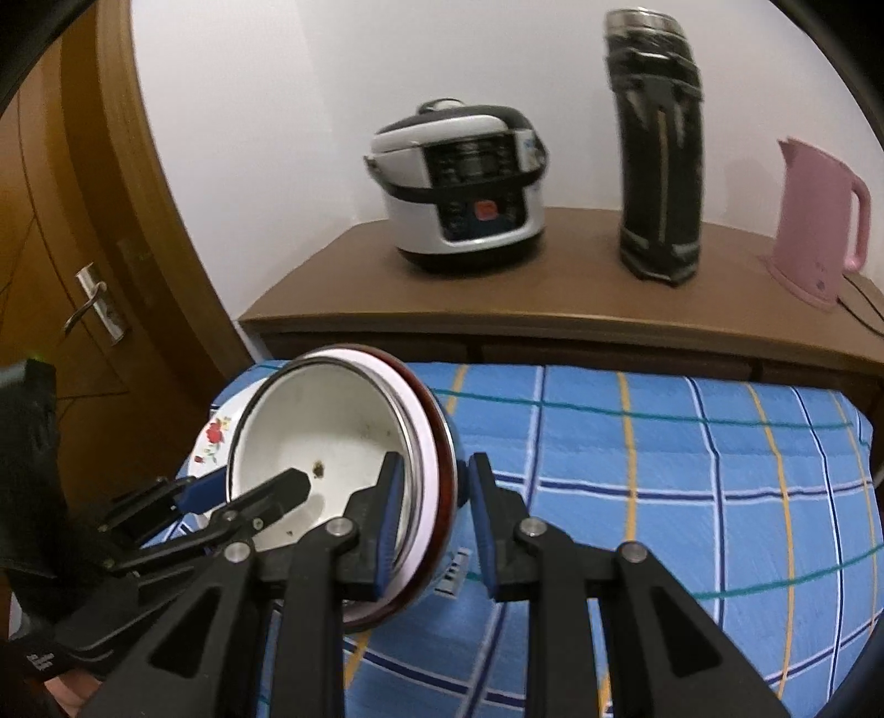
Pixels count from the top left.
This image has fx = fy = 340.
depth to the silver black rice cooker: 31.4 centimeters
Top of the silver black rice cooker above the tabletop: 23.6 centimeters
